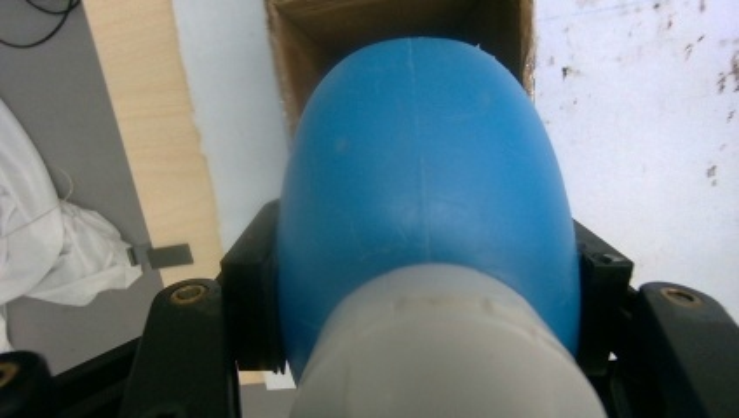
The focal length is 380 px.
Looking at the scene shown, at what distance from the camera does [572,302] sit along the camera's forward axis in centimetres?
7.4

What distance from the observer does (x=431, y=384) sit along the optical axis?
0.146 feet

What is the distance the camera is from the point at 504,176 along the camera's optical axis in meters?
0.070

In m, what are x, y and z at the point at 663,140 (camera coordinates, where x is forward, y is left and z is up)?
(0.298, -0.233, 0.055)

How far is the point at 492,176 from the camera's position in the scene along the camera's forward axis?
0.069 m

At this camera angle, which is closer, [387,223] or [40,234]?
[387,223]

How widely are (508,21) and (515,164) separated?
0.109m

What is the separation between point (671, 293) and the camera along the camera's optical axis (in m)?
0.070

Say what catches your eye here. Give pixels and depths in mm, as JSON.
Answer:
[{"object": "blue bottle", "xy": [417, 192], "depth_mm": 67}]

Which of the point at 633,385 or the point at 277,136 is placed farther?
the point at 277,136

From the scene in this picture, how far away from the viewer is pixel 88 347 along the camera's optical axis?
1174 millimetres

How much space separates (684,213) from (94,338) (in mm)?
1458

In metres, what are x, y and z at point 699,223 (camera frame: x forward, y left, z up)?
(0.311, -0.273, -0.012)

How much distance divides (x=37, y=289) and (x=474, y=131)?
4.788 ft

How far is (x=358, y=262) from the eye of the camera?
0.067 meters

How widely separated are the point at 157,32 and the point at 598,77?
36.6 centimetres

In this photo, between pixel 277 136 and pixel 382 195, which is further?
pixel 277 136

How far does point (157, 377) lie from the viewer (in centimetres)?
5.3
